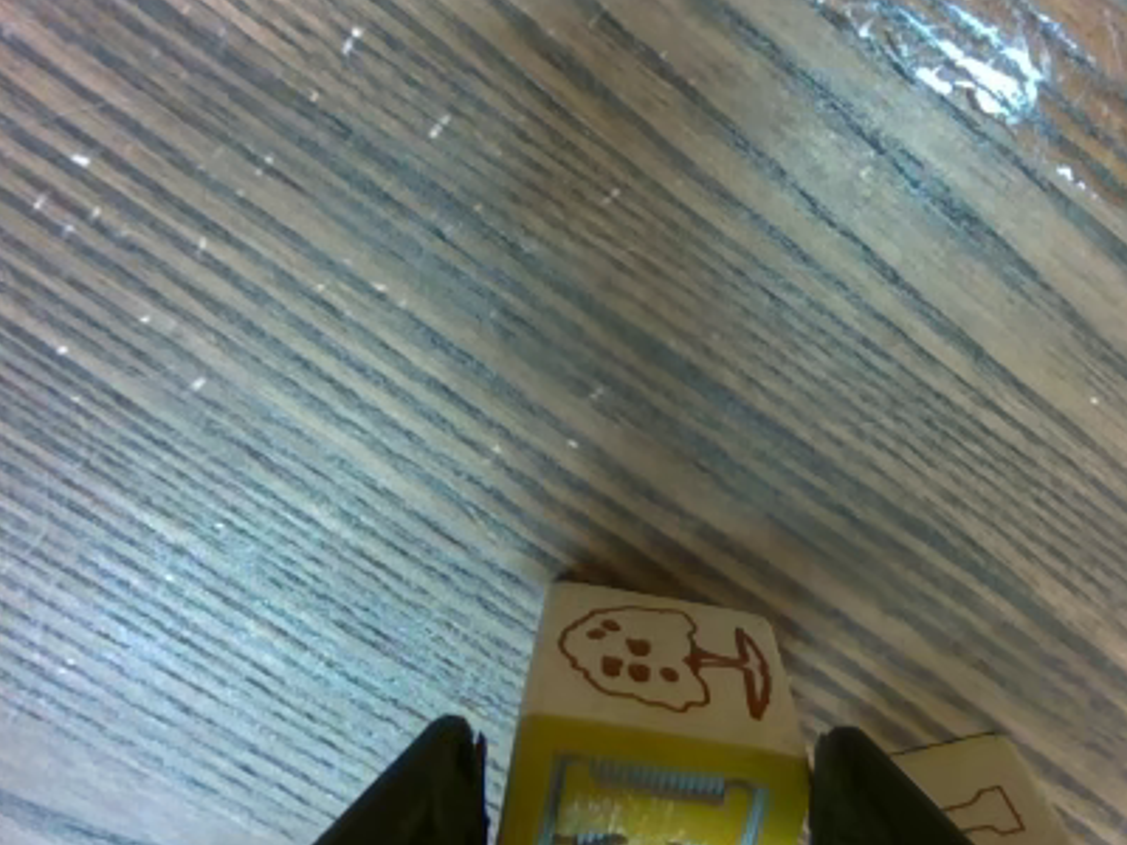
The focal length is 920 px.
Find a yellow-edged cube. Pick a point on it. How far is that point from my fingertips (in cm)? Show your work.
Where the fingertips would meet: at (669, 771), depth ≈ 9.5 cm
Yellow-edged cube: at (657, 792), depth ≈ 9.1 cm
Forward = object depth - fingertip depth = 9.1 - 9.5 = -0.4 cm
Right of the fingertips ≈ -0.1 cm
Down from the fingertips ≈ 0.1 cm
Total distance = √(forward² + right² + down²) = √((-0.4)² + (-0.1)² + 0.1²) = 0.4 cm
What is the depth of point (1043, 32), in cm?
10.3
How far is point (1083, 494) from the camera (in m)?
0.118
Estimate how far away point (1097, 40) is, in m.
0.103
